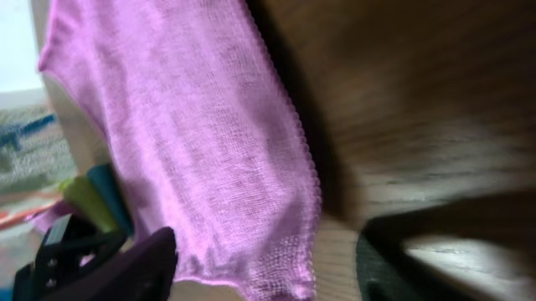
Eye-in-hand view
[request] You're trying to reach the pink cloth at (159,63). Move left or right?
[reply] left
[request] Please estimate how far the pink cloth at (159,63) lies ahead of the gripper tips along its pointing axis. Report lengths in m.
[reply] 0.098
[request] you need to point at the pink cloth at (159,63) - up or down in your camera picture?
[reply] up
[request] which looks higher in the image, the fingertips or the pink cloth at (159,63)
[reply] the pink cloth at (159,63)
